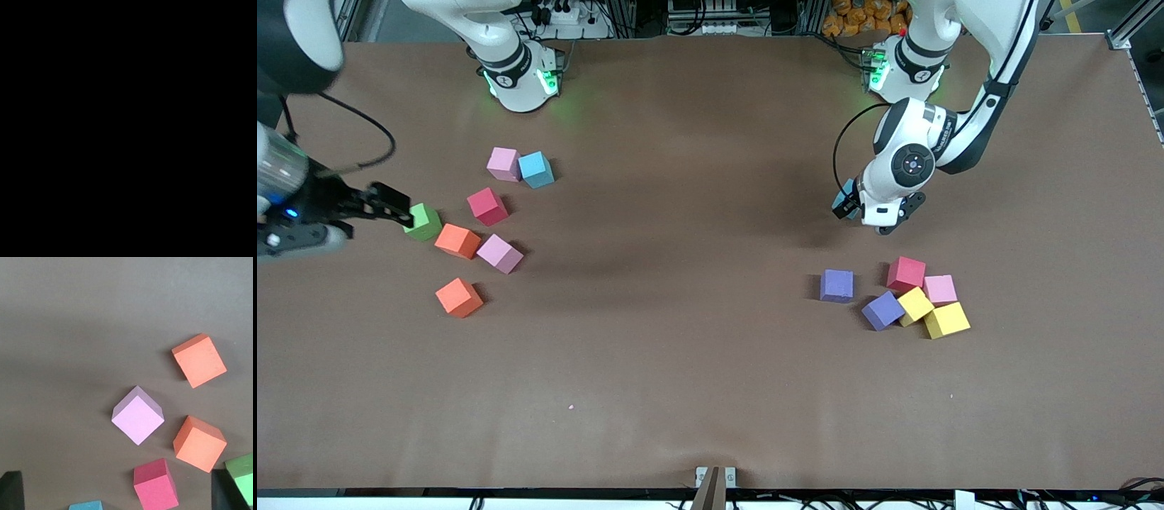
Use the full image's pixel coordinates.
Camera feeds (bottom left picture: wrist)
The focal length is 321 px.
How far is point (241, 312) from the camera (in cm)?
53.3
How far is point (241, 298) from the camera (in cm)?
52.9
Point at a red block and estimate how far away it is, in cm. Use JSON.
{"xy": [155, 485], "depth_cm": 52.8}
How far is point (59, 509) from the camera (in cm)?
60.5
